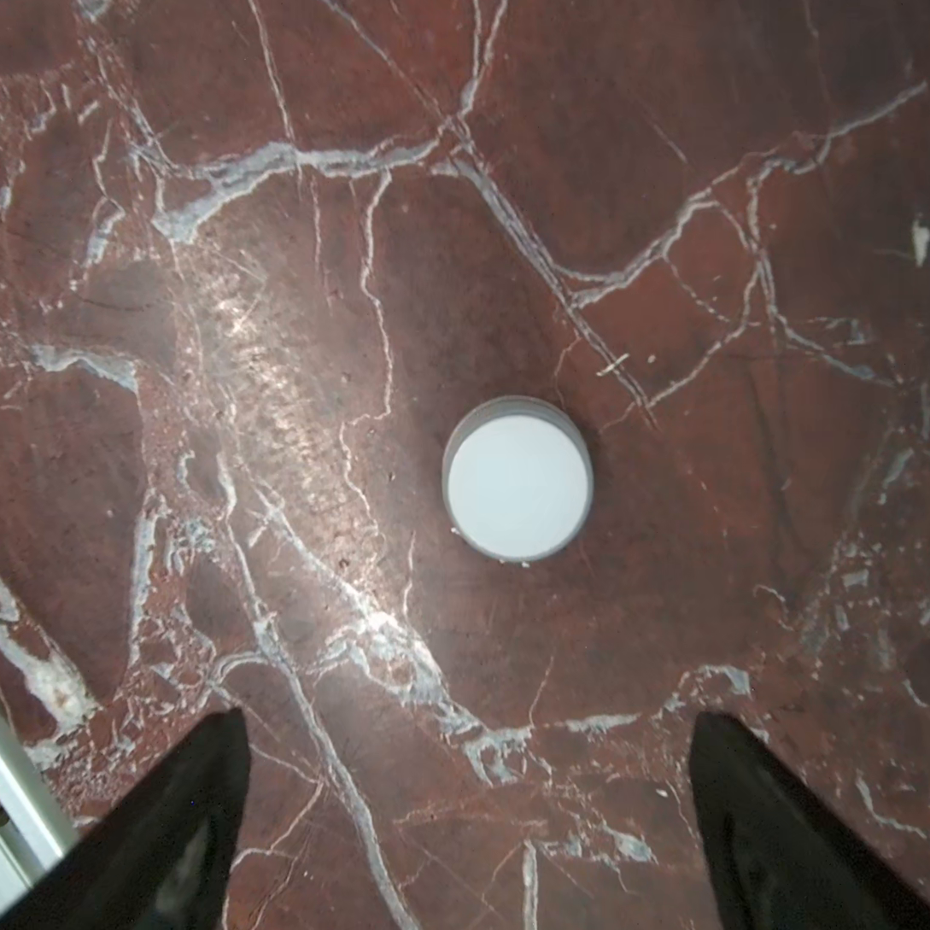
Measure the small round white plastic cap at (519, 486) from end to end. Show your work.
Actual size ≈ 4.2 cm
Edges: (492, 399), (542, 559)
Apparent size = √((542 - 492)² + (559 - 399)²) = 168 px
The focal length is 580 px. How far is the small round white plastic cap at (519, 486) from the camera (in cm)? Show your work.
Depth = focal length · actual size / apparent size = 580 · 4.2 / 168 = 14.5 cm
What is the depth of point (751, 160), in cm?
14.1
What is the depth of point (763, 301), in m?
0.148
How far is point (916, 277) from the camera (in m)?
0.145
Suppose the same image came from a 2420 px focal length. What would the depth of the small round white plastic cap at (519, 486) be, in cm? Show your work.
Depth = focal length · actual size / apparent size = 2420 · 4.2 / 168 = 60.5 cm
